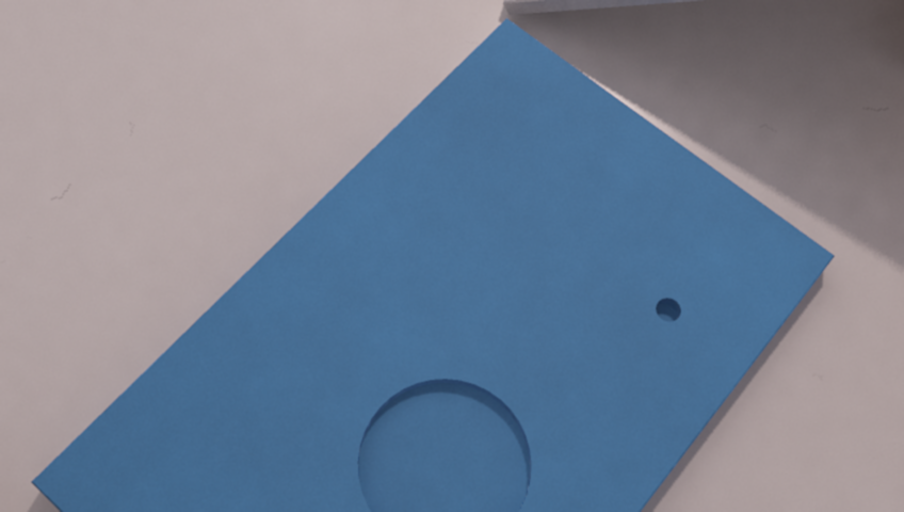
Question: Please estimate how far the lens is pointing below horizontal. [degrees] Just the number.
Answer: 67

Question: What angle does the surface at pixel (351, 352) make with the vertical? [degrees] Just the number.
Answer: 90

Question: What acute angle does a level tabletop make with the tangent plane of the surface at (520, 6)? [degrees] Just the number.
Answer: 89

